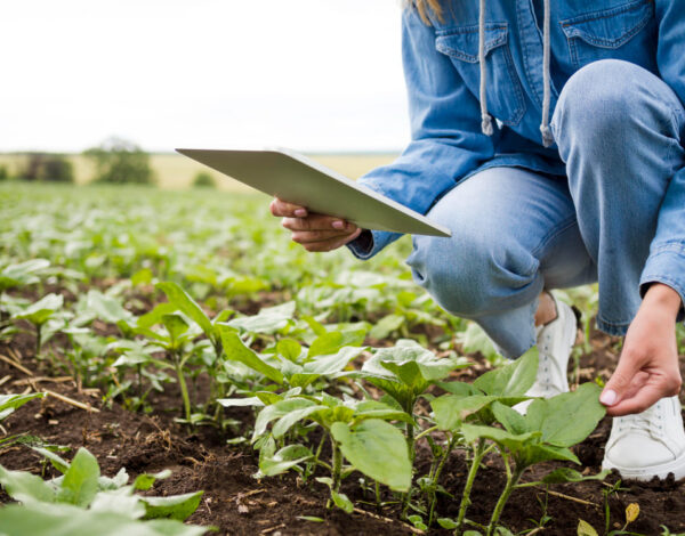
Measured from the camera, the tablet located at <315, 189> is 0.88 m away.
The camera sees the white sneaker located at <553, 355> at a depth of 1.11 m.
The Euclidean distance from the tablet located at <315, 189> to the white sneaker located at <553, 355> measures 0.39 m.
